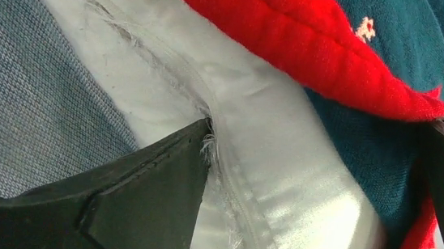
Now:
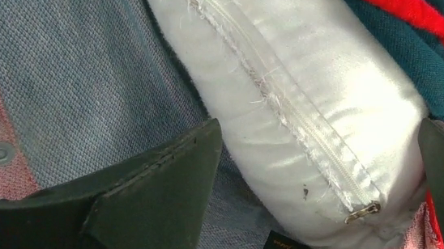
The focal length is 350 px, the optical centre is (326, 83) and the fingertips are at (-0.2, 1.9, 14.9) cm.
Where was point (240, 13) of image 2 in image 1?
[186, 54]
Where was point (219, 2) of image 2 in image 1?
[161, 38]
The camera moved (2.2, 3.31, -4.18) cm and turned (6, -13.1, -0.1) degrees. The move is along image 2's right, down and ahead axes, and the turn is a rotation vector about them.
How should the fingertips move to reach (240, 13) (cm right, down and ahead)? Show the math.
In image 1: (186, 54)
Lens distortion: small
Corrected for the turn = (186, 54) rotated by (-6, 13.1, 0.1) degrees = (273, 91)
Parallax in y = 91 − 13 = 78 px
Pixels from centre = 91 − 83 = 8 px
Depth = (focal length × move down − pixels from centre × move ahead) / parallax = (350 × 3.31 − 8 × (-4.18)) / 78 = (1158.5 − (-33.44)) / 78 = 1191.94 / 78 = 15.3 cm
Right of the camera = (x − centre x) × depth / focal length = (240 − 326) × 15.3 / 350 = -3.8 cm
Down from the camera = (y − centre y) × depth / focal length = (13 − 83) × 15.3 / 350 = -3.1 cm
From the fingertips = (right, down, depth) − fingertips = (-3.8, -3.1, 15.3) − (-0.2, 1.9, 14.9) = (-3.6, -5.0, 0.4) cm
If I closed now, would that point be between the fingertips? no
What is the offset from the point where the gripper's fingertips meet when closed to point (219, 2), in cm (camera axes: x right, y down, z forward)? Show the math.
In image 1: (161, 38)
Lens distortion: small
Corrected for the turn = (161, 38) rotated by (-6, 13.1, 0.1) degrees = (252, 77)
Parallax in y = 77 − 2 = 75 px
Pixels from centre = 77 − 83 = -6 px
Depth = (focal length × move down − pixels from centre × move ahead) / parallax = (350 × 3.31 − (-6) × (-4.18)) / 75 = (1158.5 − 25.08) / 75 = 1133.42 / 75 = 15.1 cm
Right of the camera = (x − centre x) × depth / focal length = (219 − 326) × 15.1 / 350 = -4.6 cm
Down from the camera = (y − centre y) × depth / focal length = (2 − 83) × 15.1 / 350 = -3.5 cm
From the fingertips = (right, down, depth) − fingertips = (-4.6, -3.5, 15.1) − (-0.2, 1.9, 14.9) = (-4.4, -5.4, 0.2) cm
If I closed now, would that point be between the fingertips? no
